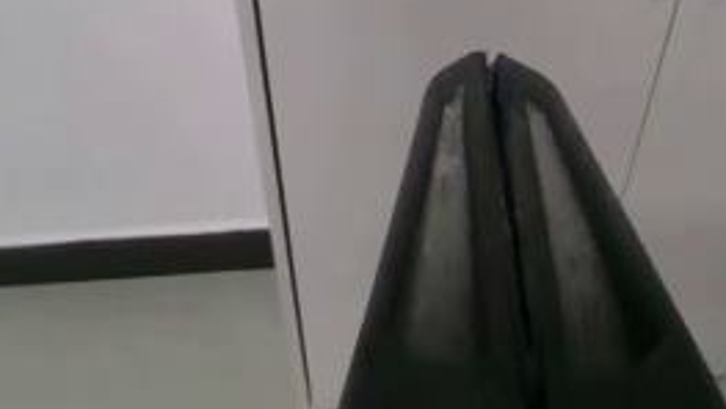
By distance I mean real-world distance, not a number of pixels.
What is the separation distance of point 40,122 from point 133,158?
0.335 feet

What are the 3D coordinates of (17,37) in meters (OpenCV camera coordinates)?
(-0.318, -0.156, 0.848)

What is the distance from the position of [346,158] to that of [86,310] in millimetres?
622

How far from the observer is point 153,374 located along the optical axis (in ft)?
3.474

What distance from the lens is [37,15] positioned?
830mm

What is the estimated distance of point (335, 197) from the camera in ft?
2.034

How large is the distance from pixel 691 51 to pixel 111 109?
59.4 cm

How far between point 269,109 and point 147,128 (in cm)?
44.2

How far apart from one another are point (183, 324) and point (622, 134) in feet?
2.124

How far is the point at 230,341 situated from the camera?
1080mm

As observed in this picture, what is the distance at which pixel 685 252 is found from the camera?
724 millimetres

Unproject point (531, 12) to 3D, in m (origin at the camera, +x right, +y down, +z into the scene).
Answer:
(0.098, -0.111, 0.513)

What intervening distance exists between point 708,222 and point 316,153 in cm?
32.3

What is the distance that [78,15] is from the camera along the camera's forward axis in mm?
833

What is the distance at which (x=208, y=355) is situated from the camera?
107.1 centimetres

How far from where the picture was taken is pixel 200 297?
111.3 cm

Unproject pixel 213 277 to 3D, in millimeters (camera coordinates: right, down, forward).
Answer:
(-180, 87, 1130)

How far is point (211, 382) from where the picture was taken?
3.449ft
